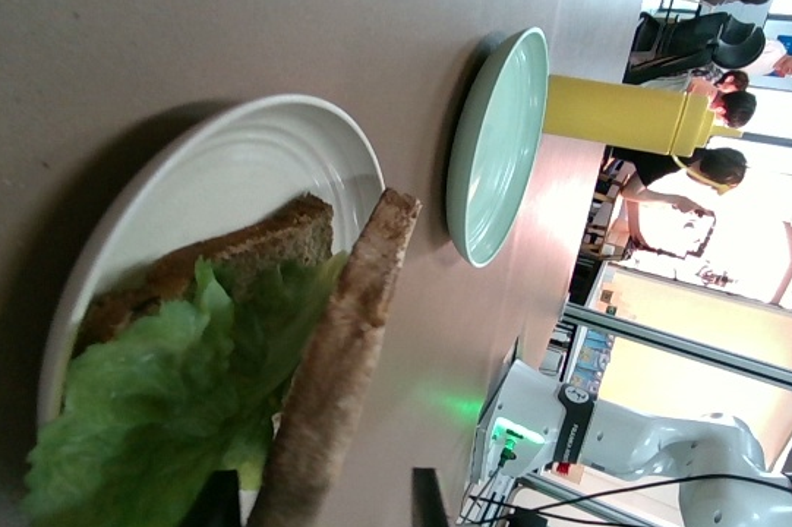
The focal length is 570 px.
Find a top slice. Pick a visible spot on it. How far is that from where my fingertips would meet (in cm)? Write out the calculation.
Where the fingertips would meet: at (327, 498), depth ≈ 16.4 cm
Top slice: at (337, 395), depth ≈ 16.4 cm
Ahead = object depth - fingertip depth = 16.4 - 16.4 = 0.0 cm
Right of the fingertips ≈ 0.3 cm
Down from the fingertips ≈ -3.0 cm
Distance = sqrt(ahead^2 + right^2 + down^2) = sqrt(0.0^2 + 0.3^2 + (-3.0)^2) = 3.0 cm
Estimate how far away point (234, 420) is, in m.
0.183
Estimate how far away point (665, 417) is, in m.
0.854
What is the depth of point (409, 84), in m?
0.338
